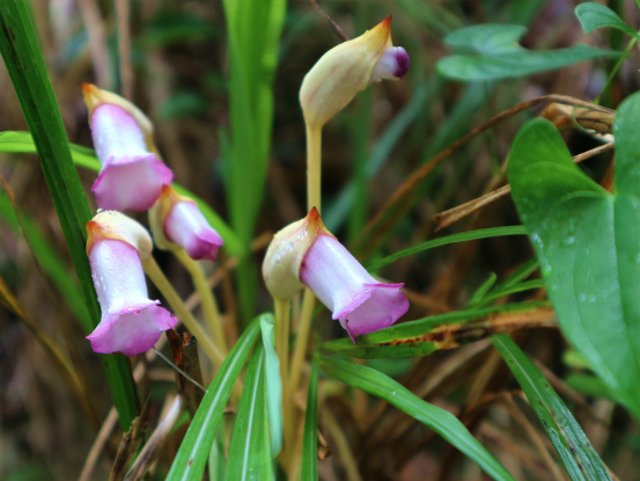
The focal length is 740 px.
closer one (the surface at (137,340), the pale green flower stalk at pixel (321,109))	The surface at (137,340).
3D dist the surface at (539,184) to the pale green flower stalk at pixel (321,109)	6.3 centimetres.
the flower tube at pixel (123,286) camera range	15.9 centimetres.
the surface at (28,62) distance from lens	16.0 centimetres.
